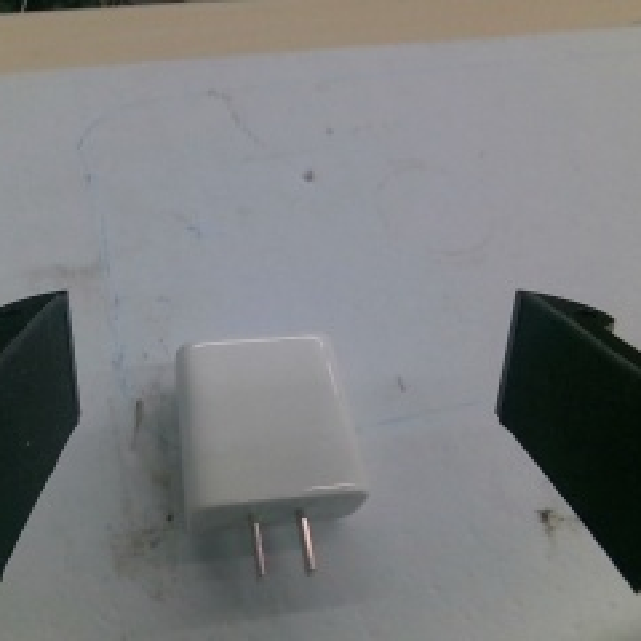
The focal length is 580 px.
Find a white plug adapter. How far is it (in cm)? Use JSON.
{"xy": [273, 431], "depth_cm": 15.4}
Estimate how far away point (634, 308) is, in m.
0.22
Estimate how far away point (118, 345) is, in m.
0.20
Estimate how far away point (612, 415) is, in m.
0.08
